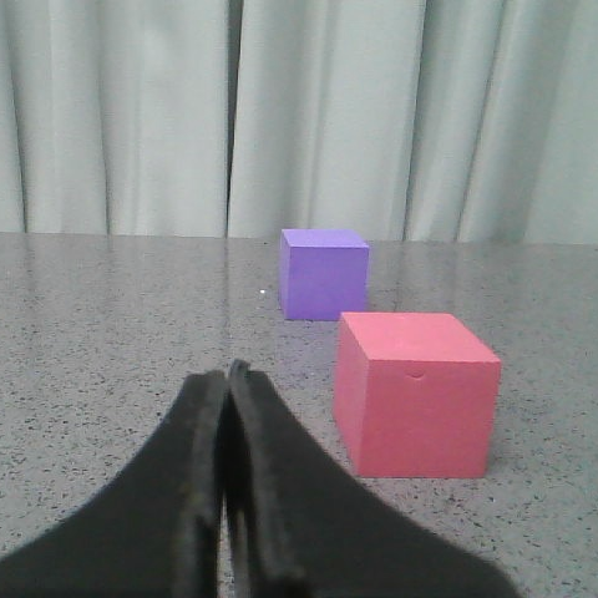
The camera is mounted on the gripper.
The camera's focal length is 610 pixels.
Fingers open to 3.7 cm. Is the purple cube @ [322, 262] narrow enough for them? (yes/no) -> No.
can you tell me if the pink-red cube @ [416, 379] is down or up from the purple cube @ [322, 262] in the picture? -> Down.
Keeping the purple cube @ [322, 262] where it is, which way must the pink-red cube @ [416, 379] be moved to reach it, right or left? -> Left.
Can you tell whether the purple cube @ [322, 262] is farther from the camera or closer to it than the pink-red cube @ [416, 379]? -> Farther.
Is the pink-red cube @ [416, 379] too wide for the robot's fingers, which open to 3.5 cm? (yes/no) -> Yes.
